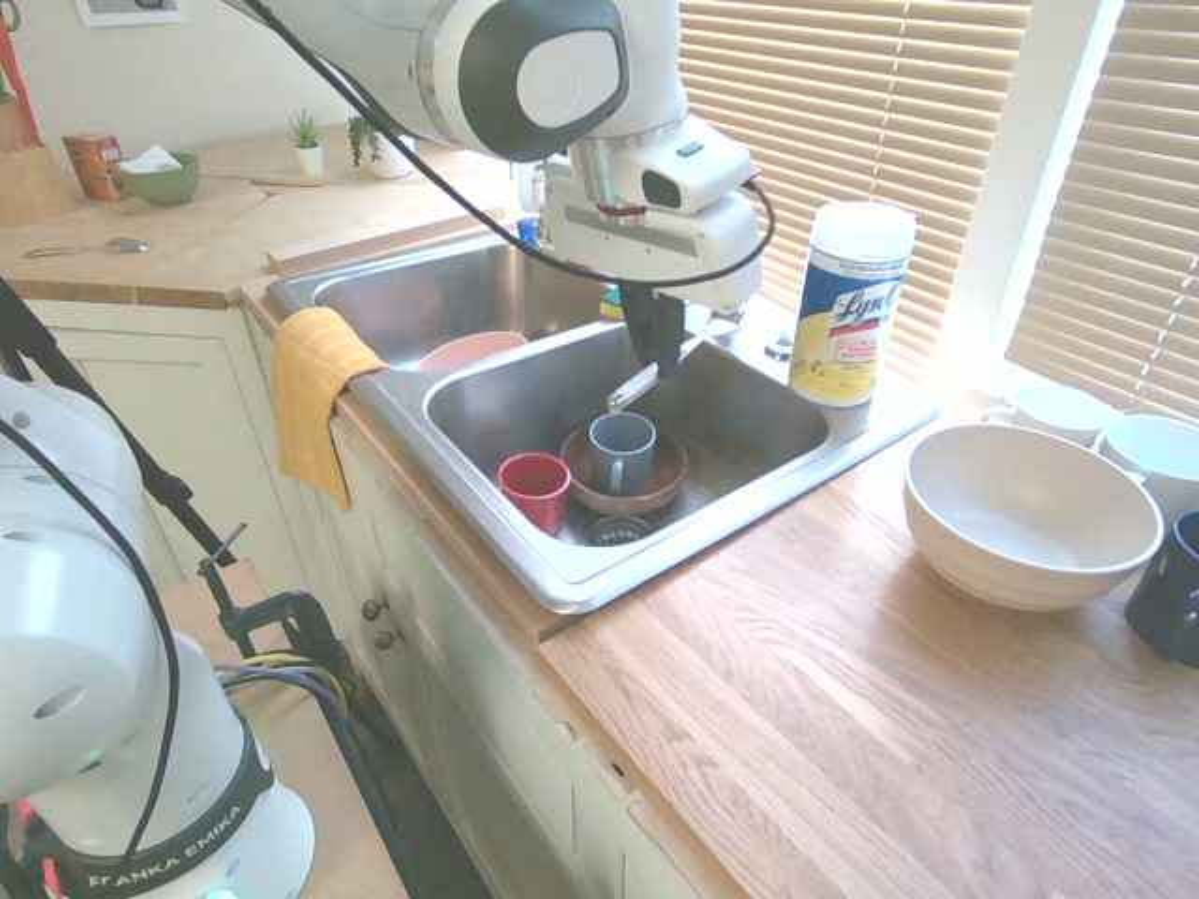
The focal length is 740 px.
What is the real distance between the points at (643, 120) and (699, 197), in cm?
6.3
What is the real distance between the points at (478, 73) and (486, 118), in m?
0.023
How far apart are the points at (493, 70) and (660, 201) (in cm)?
14.3
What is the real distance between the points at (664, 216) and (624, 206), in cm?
3.8
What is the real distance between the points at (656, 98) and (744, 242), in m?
0.107
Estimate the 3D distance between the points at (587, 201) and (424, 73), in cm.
17.4
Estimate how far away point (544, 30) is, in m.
0.385
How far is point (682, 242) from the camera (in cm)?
52.1
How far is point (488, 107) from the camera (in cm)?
39.9
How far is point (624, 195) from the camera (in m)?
0.502
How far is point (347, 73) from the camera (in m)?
0.462
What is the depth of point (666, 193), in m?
0.481
